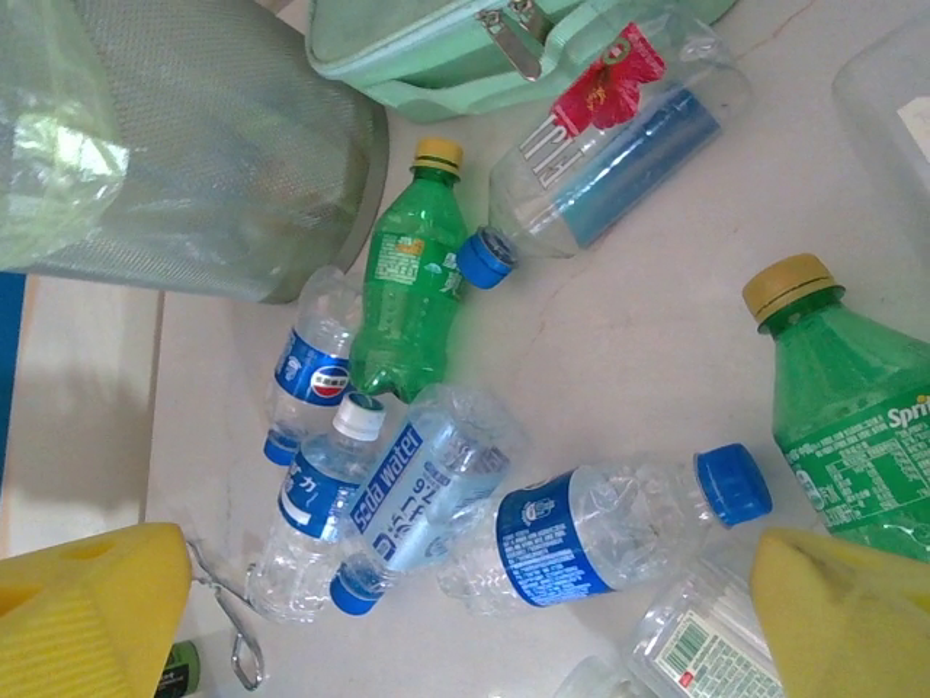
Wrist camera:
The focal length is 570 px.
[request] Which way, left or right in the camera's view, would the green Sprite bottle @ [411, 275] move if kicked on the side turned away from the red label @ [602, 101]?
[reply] right
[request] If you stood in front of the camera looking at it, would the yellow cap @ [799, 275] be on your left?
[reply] yes
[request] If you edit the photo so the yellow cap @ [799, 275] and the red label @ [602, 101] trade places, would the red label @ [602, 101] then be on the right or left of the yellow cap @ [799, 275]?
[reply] right
